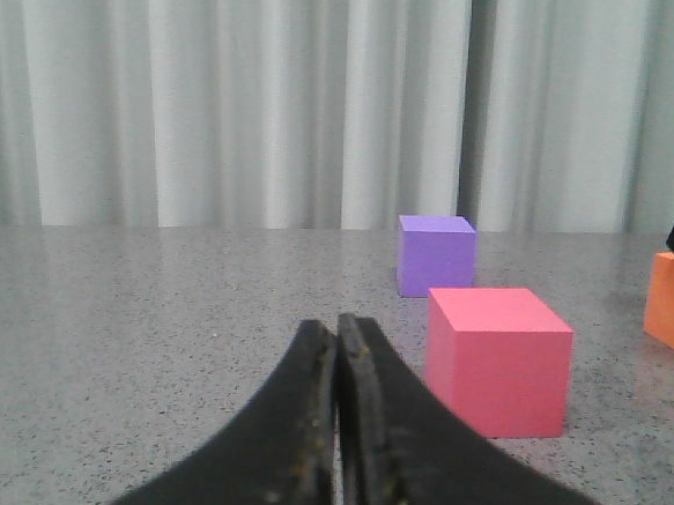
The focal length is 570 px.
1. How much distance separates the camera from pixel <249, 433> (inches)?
2.9 inches.
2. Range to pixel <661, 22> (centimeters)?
69.2 centimeters.
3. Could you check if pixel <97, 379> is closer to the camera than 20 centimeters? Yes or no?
No.
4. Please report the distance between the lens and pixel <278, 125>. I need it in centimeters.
68.2 centimeters.
